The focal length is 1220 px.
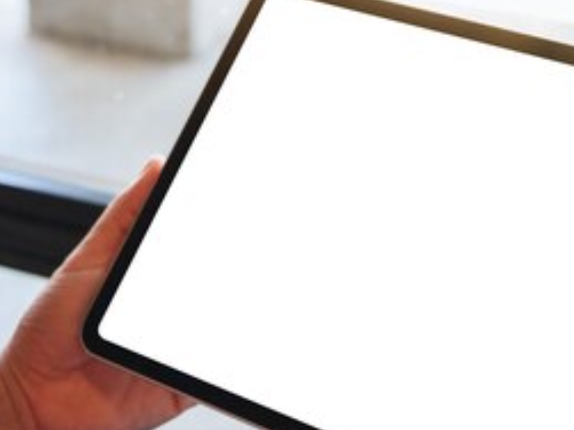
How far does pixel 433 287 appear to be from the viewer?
60 cm

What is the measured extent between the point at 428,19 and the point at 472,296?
14 cm

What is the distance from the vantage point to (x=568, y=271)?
57 cm

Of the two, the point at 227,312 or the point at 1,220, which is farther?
the point at 1,220

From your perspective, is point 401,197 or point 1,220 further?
point 1,220

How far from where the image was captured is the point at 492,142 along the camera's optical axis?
23.5 inches

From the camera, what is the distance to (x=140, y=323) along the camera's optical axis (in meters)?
0.66

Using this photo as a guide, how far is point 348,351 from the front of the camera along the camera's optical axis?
0.61m

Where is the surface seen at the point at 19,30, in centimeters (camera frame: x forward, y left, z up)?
(99, 21, 14)

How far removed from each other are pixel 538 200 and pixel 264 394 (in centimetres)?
17

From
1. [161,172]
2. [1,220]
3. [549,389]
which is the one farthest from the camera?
[1,220]

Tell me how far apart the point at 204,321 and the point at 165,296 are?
29mm

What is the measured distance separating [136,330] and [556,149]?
24 centimetres

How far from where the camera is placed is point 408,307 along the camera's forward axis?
1.98ft

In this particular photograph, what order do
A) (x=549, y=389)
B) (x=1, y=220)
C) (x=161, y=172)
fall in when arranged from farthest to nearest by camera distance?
(x=1, y=220)
(x=161, y=172)
(x=549, y=389)

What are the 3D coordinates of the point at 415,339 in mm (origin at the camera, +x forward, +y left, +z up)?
(599, -63, -61)

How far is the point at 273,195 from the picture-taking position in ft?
2.12

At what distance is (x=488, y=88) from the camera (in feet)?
1.98

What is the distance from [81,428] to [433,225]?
265mm

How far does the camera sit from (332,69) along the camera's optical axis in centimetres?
64

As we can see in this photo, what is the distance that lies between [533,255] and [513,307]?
3 centimetres

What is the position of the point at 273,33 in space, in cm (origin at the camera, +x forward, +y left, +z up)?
(66, 1, 10)

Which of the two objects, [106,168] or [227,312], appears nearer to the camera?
[227,312]
